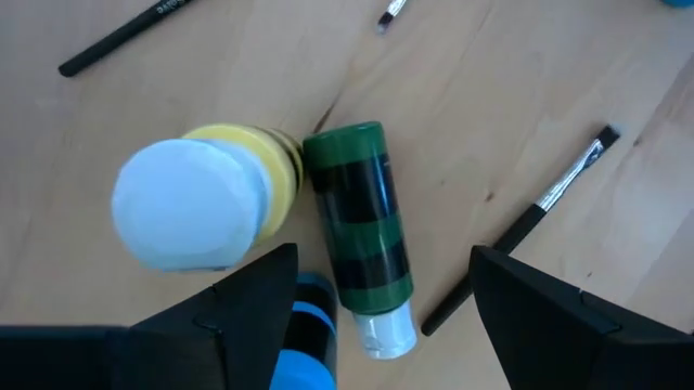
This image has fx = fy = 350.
True or false: from the camera, it is false that the green bottle near (360, 221) is right of the yellow bottle near (211, 195)?

false

If a point cloud filter discards everything nearer than a cutoff distance, which of the blue bottle near (305, 347) or the brush near (521, 229) could survive while the other is cut?

the brush

Starting at the middle of the photo, does the path to the brush near (521, 229) head away from or towards the right border?

towards

In a depth visualization where nearer surfaces are drawn brighter, which would appear brighter, the yellow bottle near (211, 195) or the brush near (521, 229)?

the yellow bottle

If I want to set a napkin beside the blue bottle near (305, 347) on the side away from the brush near (521, 229), which side of the blue bottle near (305, 347) is that in the image, right or left?

left

